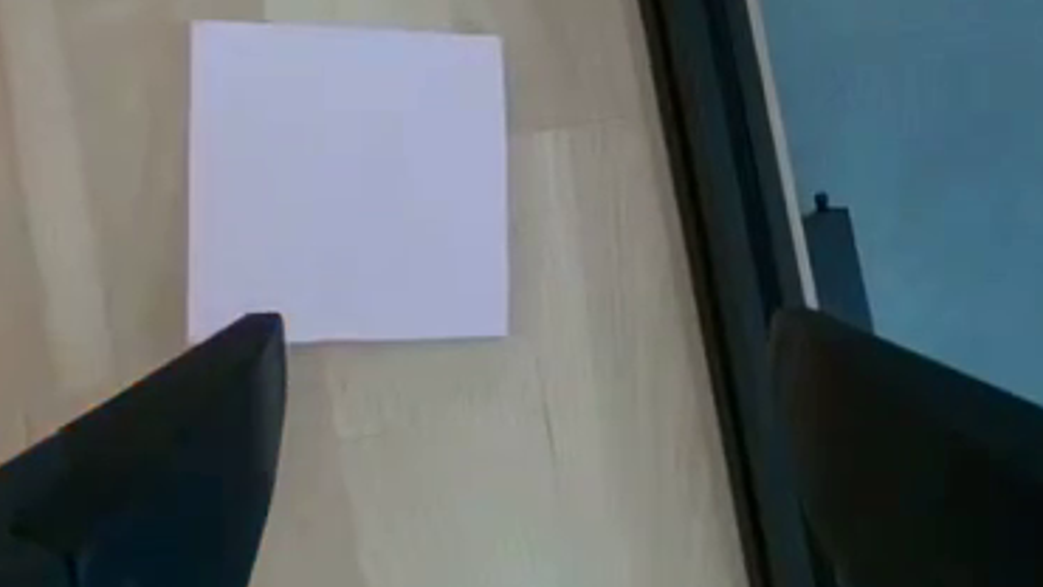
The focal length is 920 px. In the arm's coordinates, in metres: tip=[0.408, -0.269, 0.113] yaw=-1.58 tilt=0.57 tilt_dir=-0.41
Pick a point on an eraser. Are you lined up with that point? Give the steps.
Eraser: at (350, 182)
Where the gripper would land: (367, 364)
Offset right in the image ~ -0.006 m
Offset up in the image ~ 0.044 m
Image right, in the arm's axes = (cos(yaw), sin(yaw)) = (cos(-1.58), sin(-1.58)) = (-0.009, -1.000)
Image up, in the arm's axes = (-sin(yaw), cos(yaw)) = (1.000, -0.009)
Move = offset right * image right + offset up * image up = -0.006 * (-0.009, -1.000) + 0.044 * (1.000, -0.009) = (0.044, 0.006) m
New position = tip + move = (0.408, -0.269) + (0.044, 0.006) = (0.452, -0.263) m
Distance to move = sqrt(0.044**2 + 0.006**2) = 0.044 m
Lined up (within 0.02 m)? 0.044 >= 0.02, so no
